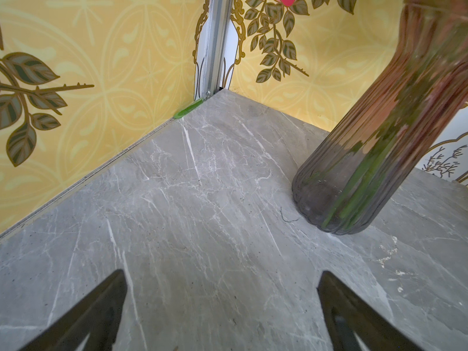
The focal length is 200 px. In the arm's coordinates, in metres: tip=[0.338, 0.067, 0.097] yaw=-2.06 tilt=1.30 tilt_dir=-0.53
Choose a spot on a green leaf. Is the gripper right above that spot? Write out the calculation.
Green leaf: pixel (4, 107)
Going straight down, the gripper lands at: (199, 328)
Gap right in the image ≈ -0.203 m
Gap up in the image ≈ 0.136 m
Image right, in the arm's axes = (cos(yaw), sin(yaw)) = (cos(-2.06), sin(-2.06)) = (-0.470, -0.883)
Image up, in the arm's axes = (-sin(yaw), cos(yaw)) = (0.883, -0.470)
Move = gap right * image right + gap up * image up = -0.203 * (-0.470, -0.883) + 0.136 * (0.883, -0.470) = (0.215, 0.115) m
New position = tip + move = (0.338, 0.067) + (0.215, 0.115) = (0.553, 0.182) m
Length of the move = sqrt(0.215^2 + 0.115^2) = 0.244 m
Lined up (within 0.02 m)? 0.244 >= 0.02, so no
